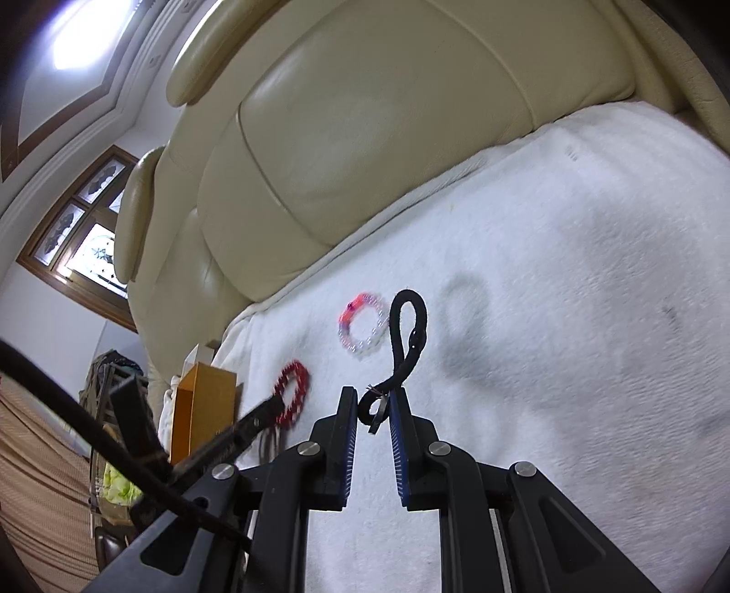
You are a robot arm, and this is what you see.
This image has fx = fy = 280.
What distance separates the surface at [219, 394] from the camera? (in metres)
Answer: 0.331 m.
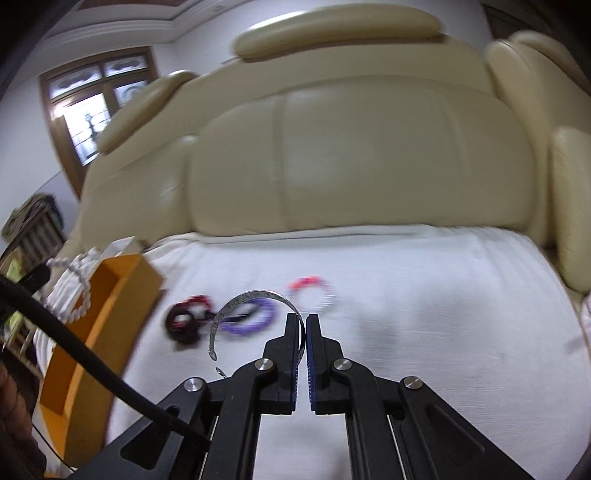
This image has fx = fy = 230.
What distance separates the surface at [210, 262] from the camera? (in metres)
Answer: 0.359 m.
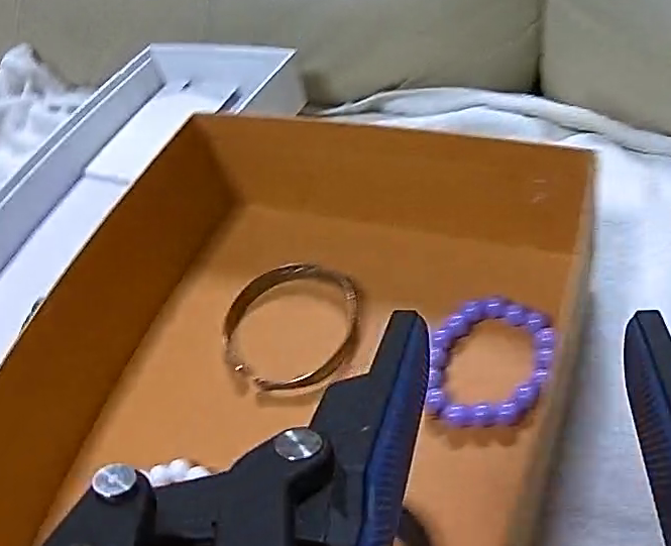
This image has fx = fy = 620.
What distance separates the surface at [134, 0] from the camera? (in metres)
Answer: 0.471 m.
